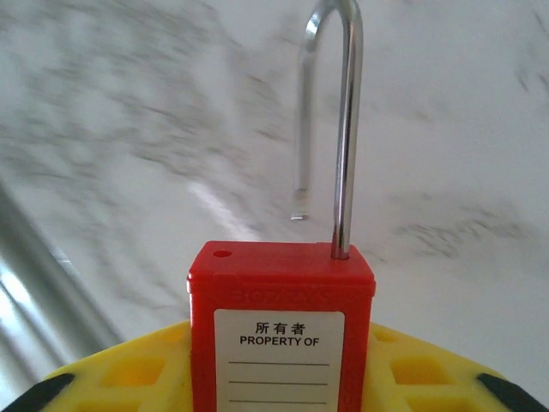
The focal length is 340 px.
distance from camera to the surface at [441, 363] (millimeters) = 68
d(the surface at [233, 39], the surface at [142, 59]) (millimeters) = 51
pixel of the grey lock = no grey lock visible
